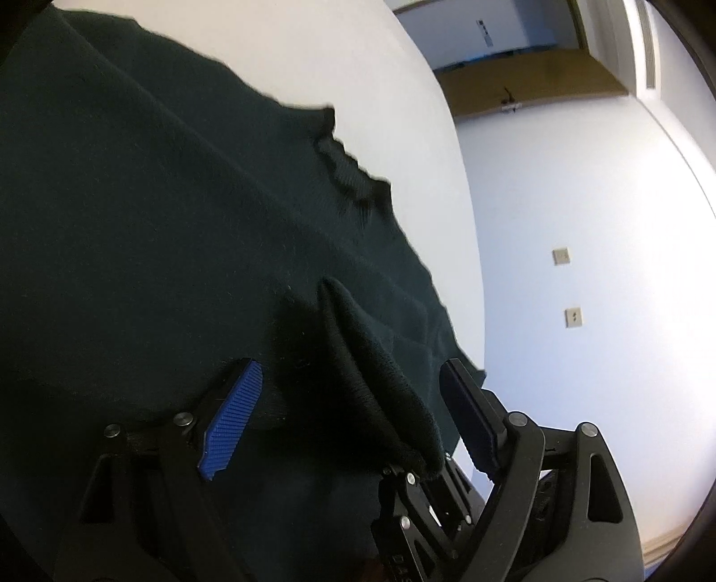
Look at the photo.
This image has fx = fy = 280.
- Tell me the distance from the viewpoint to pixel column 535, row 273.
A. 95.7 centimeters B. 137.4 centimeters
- B.
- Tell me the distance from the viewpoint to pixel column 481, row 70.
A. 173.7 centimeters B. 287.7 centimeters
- A.
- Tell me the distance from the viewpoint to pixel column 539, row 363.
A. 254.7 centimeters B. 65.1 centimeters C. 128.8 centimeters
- C.
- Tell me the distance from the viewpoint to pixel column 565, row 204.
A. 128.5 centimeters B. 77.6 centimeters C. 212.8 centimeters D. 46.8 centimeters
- A.
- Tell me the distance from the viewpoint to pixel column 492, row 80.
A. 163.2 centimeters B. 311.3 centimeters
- A.
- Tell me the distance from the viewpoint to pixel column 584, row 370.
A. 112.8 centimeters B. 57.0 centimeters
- A.
